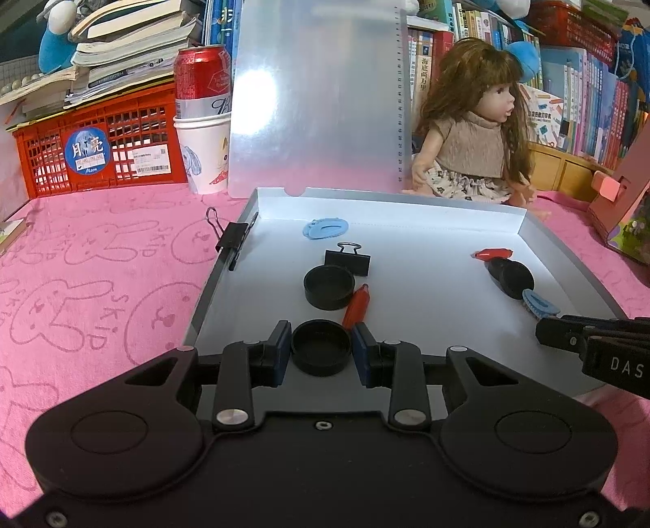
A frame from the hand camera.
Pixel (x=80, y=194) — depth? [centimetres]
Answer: 35.3 cm
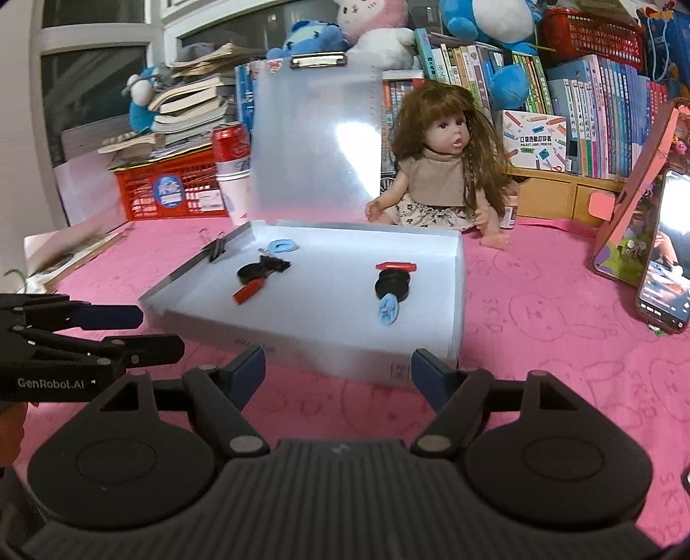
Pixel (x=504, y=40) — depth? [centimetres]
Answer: 40.7 cm
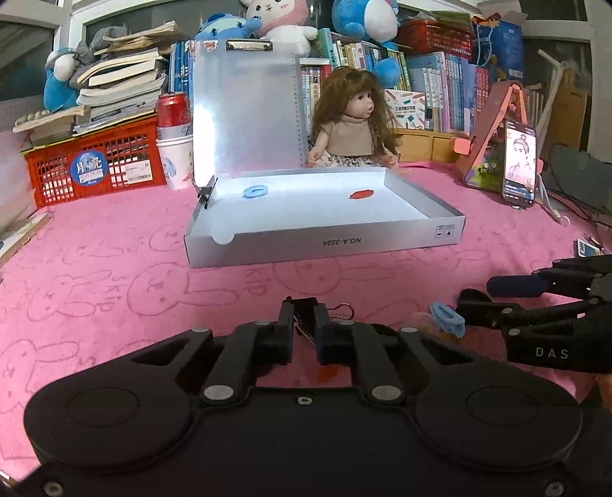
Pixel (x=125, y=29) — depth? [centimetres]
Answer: 46.8 cm
